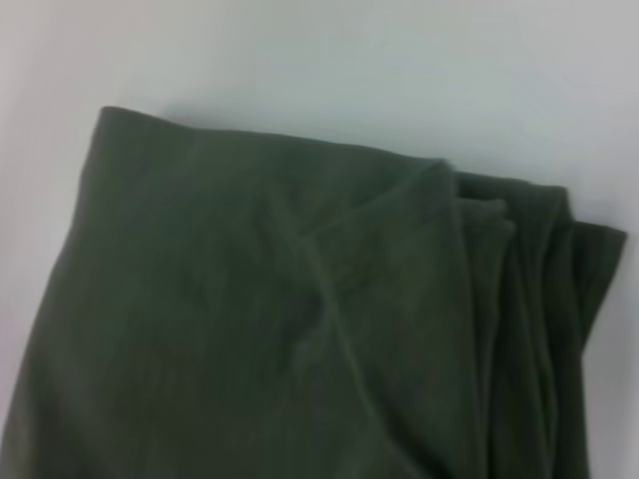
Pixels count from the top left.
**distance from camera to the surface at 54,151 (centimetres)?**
36cm.

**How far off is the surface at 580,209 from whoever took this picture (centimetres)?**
25cm.

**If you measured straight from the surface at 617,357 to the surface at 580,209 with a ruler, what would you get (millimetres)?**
60mm.

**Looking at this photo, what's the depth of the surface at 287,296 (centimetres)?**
25cm.

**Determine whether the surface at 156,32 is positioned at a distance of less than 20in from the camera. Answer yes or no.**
Yes.

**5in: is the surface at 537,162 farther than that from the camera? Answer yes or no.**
Yes.

